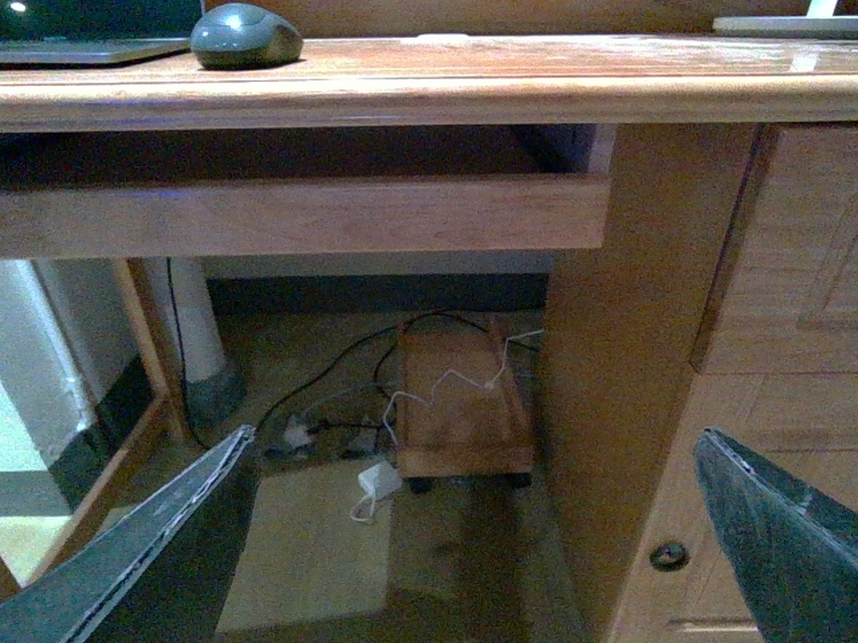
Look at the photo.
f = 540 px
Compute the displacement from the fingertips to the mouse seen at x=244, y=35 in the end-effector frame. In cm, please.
13.4 cm to the left, 6.2 cm up, 33.3 cm forward

